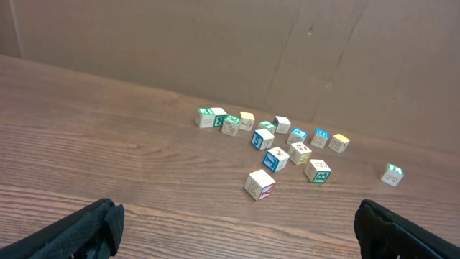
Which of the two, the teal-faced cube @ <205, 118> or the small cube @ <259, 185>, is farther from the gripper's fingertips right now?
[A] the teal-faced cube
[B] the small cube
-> A
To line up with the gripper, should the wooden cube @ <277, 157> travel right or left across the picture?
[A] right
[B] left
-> B
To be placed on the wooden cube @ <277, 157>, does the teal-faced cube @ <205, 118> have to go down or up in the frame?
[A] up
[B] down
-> B
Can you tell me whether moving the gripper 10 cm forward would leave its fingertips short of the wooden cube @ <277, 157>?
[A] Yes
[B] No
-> A
